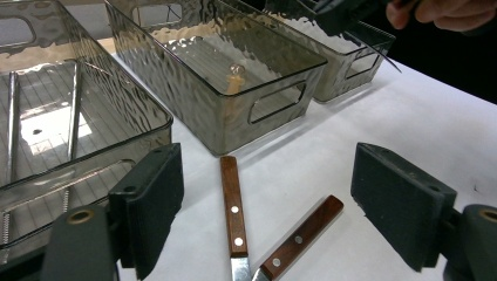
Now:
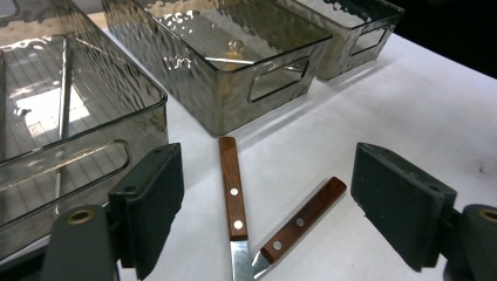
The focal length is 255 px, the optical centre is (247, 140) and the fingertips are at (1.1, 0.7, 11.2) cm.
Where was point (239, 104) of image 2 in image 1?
[240, 125]
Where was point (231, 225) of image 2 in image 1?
[232, 242]
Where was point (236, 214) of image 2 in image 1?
[236, 231]
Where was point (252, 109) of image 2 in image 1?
[252, 130]
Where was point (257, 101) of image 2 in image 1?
[257, 122]
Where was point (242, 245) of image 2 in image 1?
[242, 262]
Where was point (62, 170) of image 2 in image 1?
[70, 188]
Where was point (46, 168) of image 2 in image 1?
[56, 186]
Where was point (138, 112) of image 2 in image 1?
[145, 134]
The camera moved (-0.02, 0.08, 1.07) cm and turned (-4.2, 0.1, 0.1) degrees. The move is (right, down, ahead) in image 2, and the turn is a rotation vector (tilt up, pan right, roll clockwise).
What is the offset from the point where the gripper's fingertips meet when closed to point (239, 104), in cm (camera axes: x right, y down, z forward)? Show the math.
Same point in image 1: (240, 125)
Lens distortion: small
Corrected for the turn = (240, 125) rotated by (4.2, -0.1, -0.1) degrees = (239, 106)
Shift in y = 106 - 104 = 2 px, too small to triangulate
Depth: about 23.2 cm
Right of the camera = (x - centre x) * depth / focal length = (239 - 247) * 23.2 / 255 = -0.7 cm
Down from the camera = (y - centre y) * depth / focal length = (104 - 140) * 23.2 / 255 = -3.3 cm
Offset = (right, down, depth) - fingertips = (-0.7, -3.3, 23.2) - (1.1, 0.7, 11.2) = (-1.8, -4.0, 12.0) cm
Between the fingers? no
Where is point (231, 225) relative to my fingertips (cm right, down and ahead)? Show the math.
Same point in image 1: (232, 242)
Lens distortion: small
Corrected for the turn = (232, 242) rotated by (4.2, -0.1, -0.1) degrees = (232, 221)
Shift in y = 221 - 225 = -4 px, too small to triangulate
Depth: about 18.2 cm
Right of the camera = (x - centre x) * depth / focal length = (231 - 247) * 18.2 / 255 = -1.1 cm
Down from the camera = (y - centre y) * depth / focal length = (225 - 140) * 18.2 / 255 = 6.1 cm
Offset = (right, down, depth) - fingertips = (-1.1, 6.1, 18.2) - (1.1, 0.7, 11.2) = (-2.2, 5.4, 7.0) cm
Between the fingers? no
